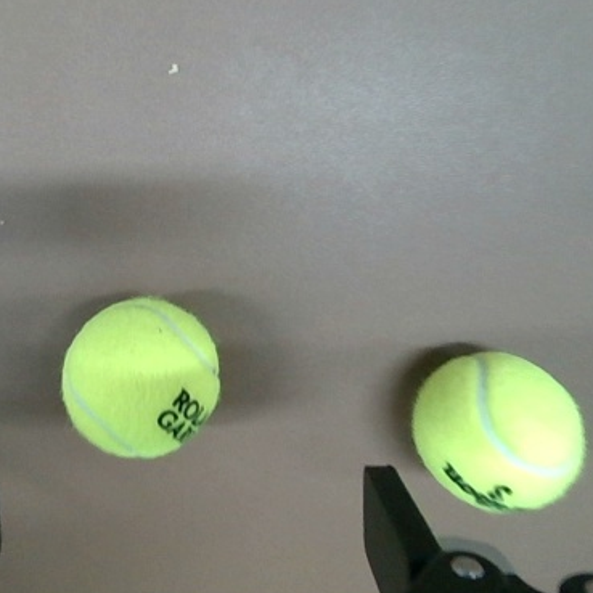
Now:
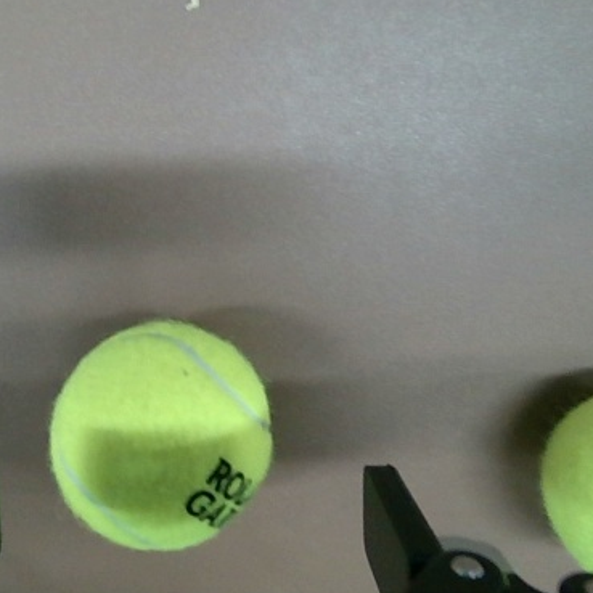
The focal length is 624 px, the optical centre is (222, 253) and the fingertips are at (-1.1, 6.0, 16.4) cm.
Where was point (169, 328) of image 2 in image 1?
[149, 302]
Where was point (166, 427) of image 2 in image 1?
[145, 367]
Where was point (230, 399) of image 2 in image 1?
[191, 350]
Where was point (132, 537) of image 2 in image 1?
[119, 443]
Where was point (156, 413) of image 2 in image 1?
[139, 357]
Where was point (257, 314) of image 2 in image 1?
[214, 296]
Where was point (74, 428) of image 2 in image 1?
[81, 367]
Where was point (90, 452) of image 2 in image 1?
[92, 383]
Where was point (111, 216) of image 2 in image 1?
[108, 220]
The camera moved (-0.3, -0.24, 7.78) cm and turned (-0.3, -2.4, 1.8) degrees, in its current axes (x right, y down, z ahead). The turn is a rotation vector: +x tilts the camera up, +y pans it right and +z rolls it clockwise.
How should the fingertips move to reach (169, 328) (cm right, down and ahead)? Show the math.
Match in image 1: (149, 302)
Lens distortion: small
Corrected for the turn = (149, 302) rotated by (0.3, 2.4, -1.8) degrees = (177, 300)
Parallax in y = 300 - 328 = -28 px
Pixels from centre = 300 - 253 = 47 px
Depth = (focal length * move down - pixels from centre * move ahead) / parallax = (624 * (-0.24) - 47 * 7.78) / (-28) = (-149.76 - 365.66) / (-28) = -515.42 / (-28) = 18.4 cm
Right of the camera = (x - centre x) * depth / focal length = (169 - 222) * 18.4 / 624 = -1.6 cm
Down from the camera = (y - centre y) * depth / focal length = (328 - 253) * 18.4 / 624 = 2.2 cm
From the fingertips = (right, down, depth) - fingertips = (-1.6, 2.2, 18.4) - (-1.1, 6.0, 16.4) = (-0.5, -3.8, 2.0) cm
Would the fingertips close on that exact spot? no
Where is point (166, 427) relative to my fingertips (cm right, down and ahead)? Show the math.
Match in image 1: (145, 367)
Lens distortion: small
Corrected for the turn = (145, 367) rotated by (0.3, 2.4, -1.8) degrees = (175, 365)
Parallax in y = 365 - 427 = -62 px
Pixels from centre = 365 - 253 = 112 px
Depth = (focal length * move down - pixels from centre * move ahead) / parallax = (624 * (-0.24) - 112 * 7.78) / (-62) = (-149.76 - 871.36) / (-62) = -1021.12 / (-62) = 16.5 cm
Right of the camera = (x - centre x) * depth / focal length = (166 - 222) * 16.5 / 624 = -1.5 cm
Down from the camera = (y - centre y) * depth / focal length = (427 - 253) * 16.5 / 624 = 4.6 cm
From the fingertips = (right, down, depth) - fingertips = (-1.5, 4.6, 16.5) - (-1.1, 6.0, 16.4) = (-0.4, -1.4, 0.1) cm
Would the fingertips close on that exact spot? maybe
